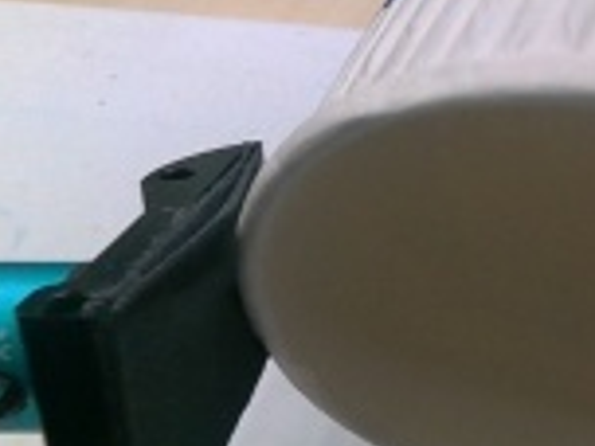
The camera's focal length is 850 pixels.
**Which is nearest the camera out of the surface at x=553, y=252 and the surface at x=154, y=64? Answer in a sentence.**
Pretty sure it's the surface at x=553, y=252.

**Which is nearest the camera out of the surface at x=307, y=264 and the surface at x=162, y=88? Answer in a sentence.**
Pretty sure it's the surface at x=307, y=264.

**Checking: how far is the surface at x=322, y=178 from my camera right now in cm? Tell me briefly.**
Depth: 7.6 cm.

**What's the z-distance of the surface at x=538, y=256 from the camera in cm? Answer in a sentence.**
The surface at x=538, y=256 sits about 7.4 cm away.

**Compute the depth of the surface at x=158, y=381 in camera coordinates. Measure in cm. Tell me briefly.**
Looks like 7.9 cm.

